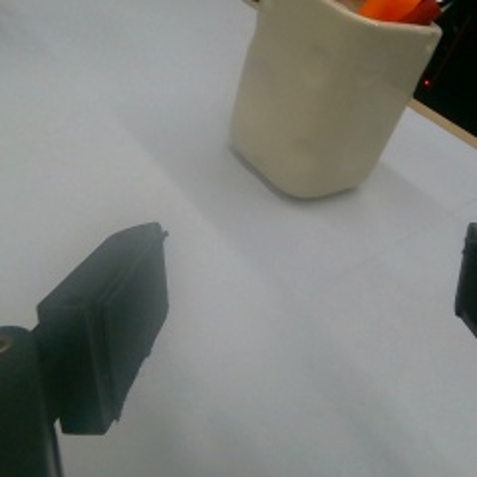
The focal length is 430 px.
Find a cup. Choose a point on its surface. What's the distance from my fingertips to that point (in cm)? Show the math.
Where the fingertips would meet: at (311, 263), depth ≈ 11.2 cm
Cup: at (324, 94), depth ≈ 21.5 cm
Ahead = object depth - fingertip depth = 21.5 - 11.2 = 10.3 cm
Right of the fingertips ≈ 1.5 cm
Down from the fingertips ≈ -7.8 cm
Distance = sqrt(ahead^2 + right^2 + down^2) = sqrt(10.3^2 + 1.5^2 + (-7.8)^2) = 13.0 cm
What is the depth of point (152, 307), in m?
0.088
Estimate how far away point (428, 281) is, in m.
0.245
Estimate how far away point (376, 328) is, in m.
0.205
